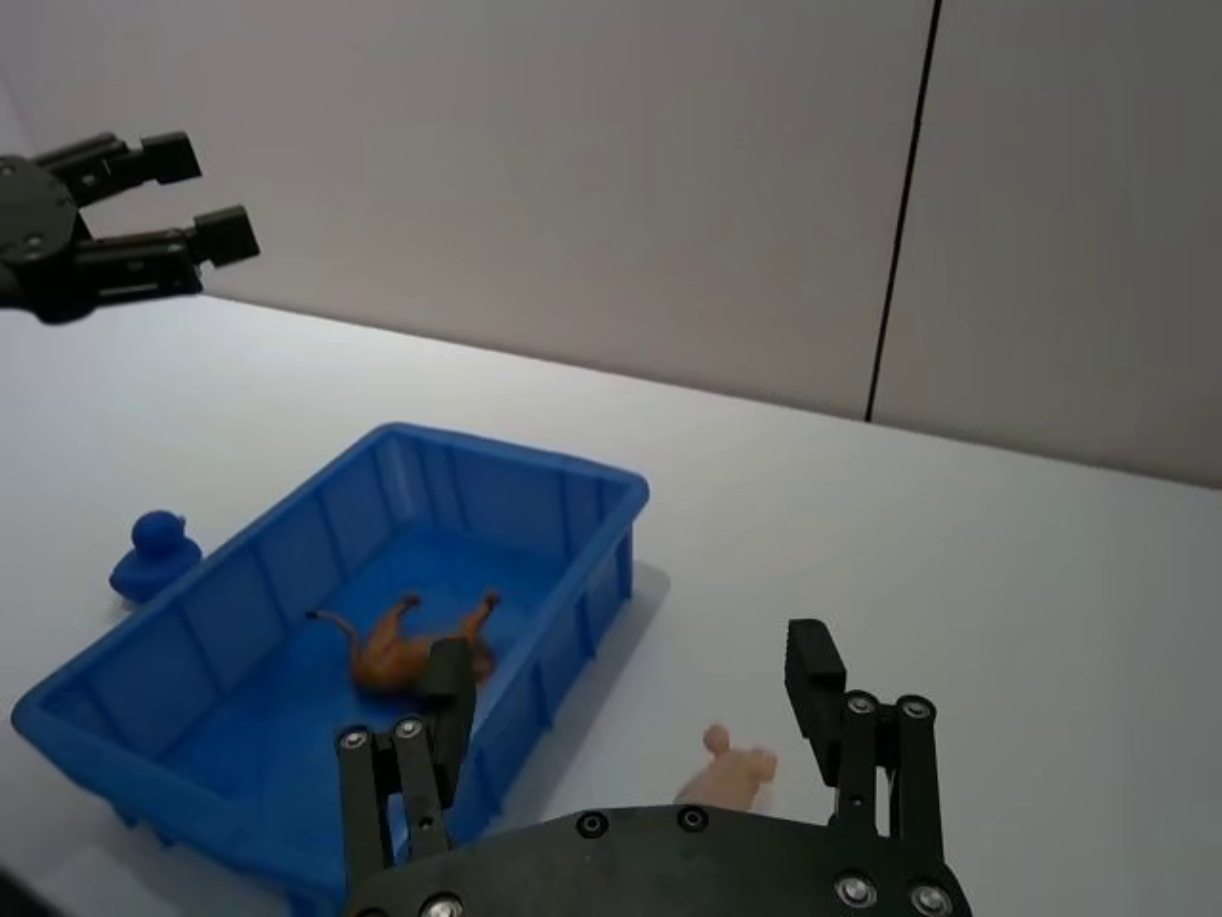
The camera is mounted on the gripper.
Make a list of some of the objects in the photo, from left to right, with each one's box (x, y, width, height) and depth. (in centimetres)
- blue plastic bin: [11, 424, 636, 489]; 36.7 cm
- blue rubber duck: [109, 510, 93, 94]; 44.1 cm
- brown toy animal: [307, 590, 193, 105]; 36.3 cm
- brown toy animal: [676, 724, 101, 88]; 28.5 cm

